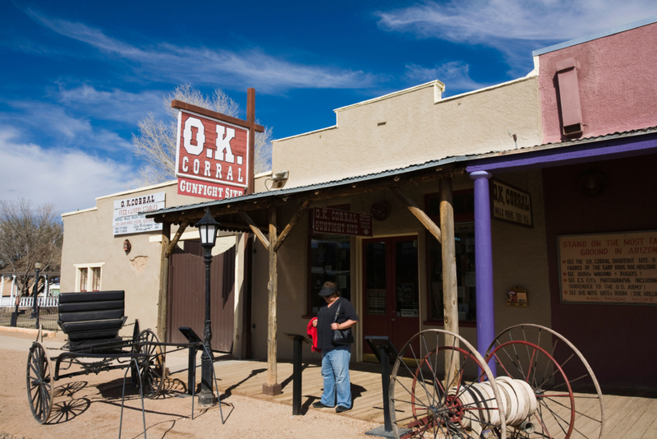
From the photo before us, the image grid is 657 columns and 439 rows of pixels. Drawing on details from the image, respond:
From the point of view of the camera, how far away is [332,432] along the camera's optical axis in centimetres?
538

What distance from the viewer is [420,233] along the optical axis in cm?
870

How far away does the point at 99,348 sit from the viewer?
6.74 metres

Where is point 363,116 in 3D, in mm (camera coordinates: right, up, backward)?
(665, 1962, -9719)

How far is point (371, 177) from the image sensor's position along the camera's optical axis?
20.3 ft

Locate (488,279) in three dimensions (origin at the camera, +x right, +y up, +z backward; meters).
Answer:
(1.68, -0.64, -5.38)

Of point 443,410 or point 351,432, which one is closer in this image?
point 443,410

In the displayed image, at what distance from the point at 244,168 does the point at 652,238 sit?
7.44 meters

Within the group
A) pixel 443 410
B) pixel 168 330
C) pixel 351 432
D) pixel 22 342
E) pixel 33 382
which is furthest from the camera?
pixel 22 342

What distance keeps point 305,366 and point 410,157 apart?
4.24 metres

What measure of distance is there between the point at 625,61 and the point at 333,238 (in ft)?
18.6

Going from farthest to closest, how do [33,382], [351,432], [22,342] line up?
[22,342]
[33,382]
[351,432]

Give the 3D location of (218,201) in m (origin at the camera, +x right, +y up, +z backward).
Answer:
(-1.76, 0.28, -8.12)

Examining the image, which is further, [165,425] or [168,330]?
[168,330]

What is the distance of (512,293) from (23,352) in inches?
450

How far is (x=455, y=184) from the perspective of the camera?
26.8 ft

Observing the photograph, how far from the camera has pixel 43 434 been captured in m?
5.60

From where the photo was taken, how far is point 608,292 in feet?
22.1

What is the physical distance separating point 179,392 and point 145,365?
722mm

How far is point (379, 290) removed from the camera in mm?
9305

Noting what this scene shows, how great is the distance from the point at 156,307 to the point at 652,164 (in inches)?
446

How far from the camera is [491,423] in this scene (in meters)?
4.20

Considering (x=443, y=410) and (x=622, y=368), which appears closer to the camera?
(x=443, y=410)
